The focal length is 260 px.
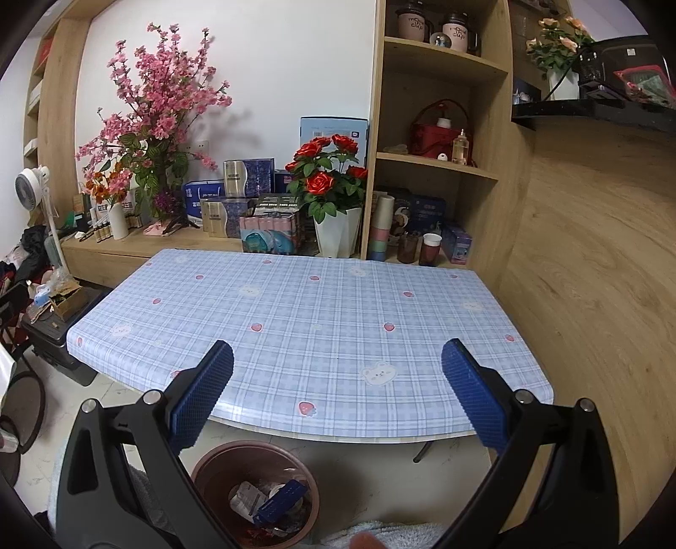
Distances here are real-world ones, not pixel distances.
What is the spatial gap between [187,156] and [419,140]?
41.90 inches

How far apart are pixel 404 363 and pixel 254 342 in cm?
30.9

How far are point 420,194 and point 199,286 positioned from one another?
0.930m

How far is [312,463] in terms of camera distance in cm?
67.5

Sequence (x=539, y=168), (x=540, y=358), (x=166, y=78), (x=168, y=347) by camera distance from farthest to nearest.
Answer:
1. (x=166, y=78)
2. (x=539, y=168)
3. (x=540, y=358)
4. (x=168, y=347)

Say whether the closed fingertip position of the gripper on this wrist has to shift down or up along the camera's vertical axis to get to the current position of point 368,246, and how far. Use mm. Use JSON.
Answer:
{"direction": "up", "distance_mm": 119}

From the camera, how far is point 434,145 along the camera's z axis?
0.836m

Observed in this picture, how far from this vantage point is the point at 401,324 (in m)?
0.592

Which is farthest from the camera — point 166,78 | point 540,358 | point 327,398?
point 166,78

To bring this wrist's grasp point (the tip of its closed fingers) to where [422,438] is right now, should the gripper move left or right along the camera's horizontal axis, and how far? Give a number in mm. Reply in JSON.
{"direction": "right", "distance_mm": 141}

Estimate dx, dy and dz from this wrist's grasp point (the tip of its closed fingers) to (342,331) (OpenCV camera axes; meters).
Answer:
(0.009, 0.098, 0.432)

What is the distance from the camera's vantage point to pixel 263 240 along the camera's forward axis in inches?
34.49

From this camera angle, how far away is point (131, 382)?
1.222 ft

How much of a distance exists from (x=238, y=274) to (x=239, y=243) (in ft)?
1.055

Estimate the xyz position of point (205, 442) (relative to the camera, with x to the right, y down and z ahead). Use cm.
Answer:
(-46.3, 60.4, 67.5)

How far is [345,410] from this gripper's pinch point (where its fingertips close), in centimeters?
32.3

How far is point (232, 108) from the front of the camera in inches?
38.40

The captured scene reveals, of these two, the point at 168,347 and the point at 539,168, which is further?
the point at 539,168

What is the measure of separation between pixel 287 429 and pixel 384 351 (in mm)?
252

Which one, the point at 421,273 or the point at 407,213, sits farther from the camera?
the point at 407,213

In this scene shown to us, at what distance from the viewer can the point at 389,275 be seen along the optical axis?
79.1cm

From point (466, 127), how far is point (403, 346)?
92.4cm

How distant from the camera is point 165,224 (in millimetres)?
1115

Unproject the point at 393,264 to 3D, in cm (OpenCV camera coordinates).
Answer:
(18.5, -2.0, 86.6)

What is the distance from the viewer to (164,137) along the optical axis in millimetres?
816

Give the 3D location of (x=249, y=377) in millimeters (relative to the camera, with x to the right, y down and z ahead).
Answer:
(-162, 196, 429)

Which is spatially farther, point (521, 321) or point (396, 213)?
point (396, 213)
